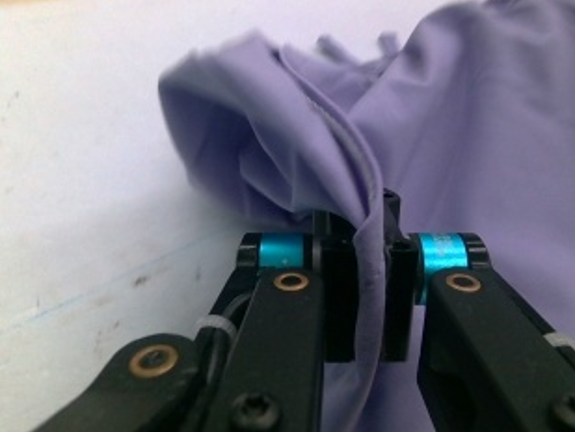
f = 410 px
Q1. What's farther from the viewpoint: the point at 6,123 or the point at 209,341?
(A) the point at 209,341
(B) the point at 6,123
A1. B

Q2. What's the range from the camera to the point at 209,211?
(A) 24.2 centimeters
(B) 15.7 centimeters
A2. B

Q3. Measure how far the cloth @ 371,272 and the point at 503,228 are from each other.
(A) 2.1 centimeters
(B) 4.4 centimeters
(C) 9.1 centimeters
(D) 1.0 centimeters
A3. C

